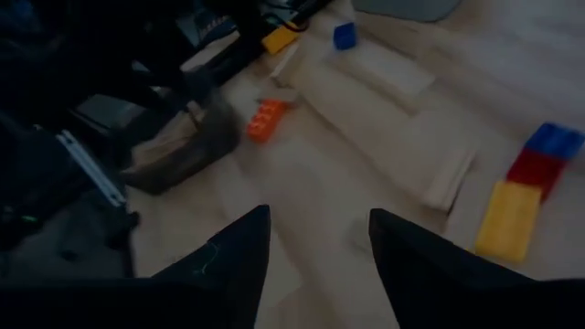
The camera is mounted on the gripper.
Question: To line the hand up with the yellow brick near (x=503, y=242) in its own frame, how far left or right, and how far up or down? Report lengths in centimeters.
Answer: It's 15.3 cm right and 8.2 cm down in the gripper's frame.

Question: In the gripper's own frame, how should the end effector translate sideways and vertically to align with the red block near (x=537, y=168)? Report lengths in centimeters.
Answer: In gripper coordinates, pointing the fingers straight at the red block near (x=537, y=168) calls for a shift of 19.2 cm right and 3.3 cm down.

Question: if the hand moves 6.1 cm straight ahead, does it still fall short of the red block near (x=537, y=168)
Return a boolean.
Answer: True

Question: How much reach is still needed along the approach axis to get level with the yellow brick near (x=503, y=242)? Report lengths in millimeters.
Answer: Roughly 100 mm.

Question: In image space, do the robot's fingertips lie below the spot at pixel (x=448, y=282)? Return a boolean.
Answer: False.

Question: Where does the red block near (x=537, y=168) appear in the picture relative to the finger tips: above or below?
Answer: In the picture, the red block near (x=537, y=168) is above the finger tips.

